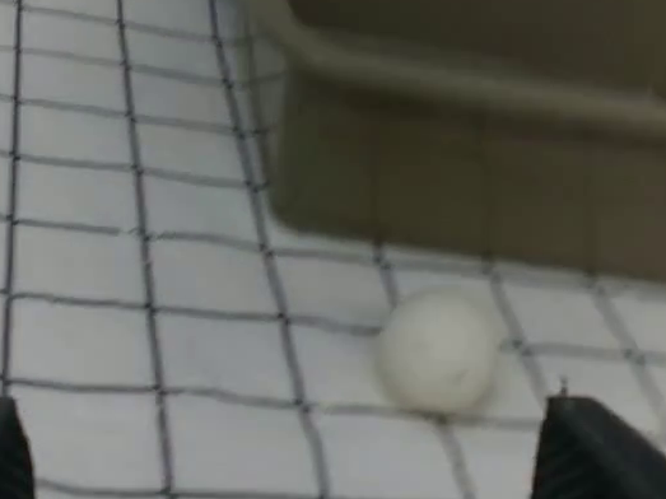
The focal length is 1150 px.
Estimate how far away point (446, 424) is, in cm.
38.7
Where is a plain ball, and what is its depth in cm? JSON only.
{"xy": [441, 336], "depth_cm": 38.2}
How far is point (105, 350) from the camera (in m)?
0.368
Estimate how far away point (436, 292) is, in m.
0.394
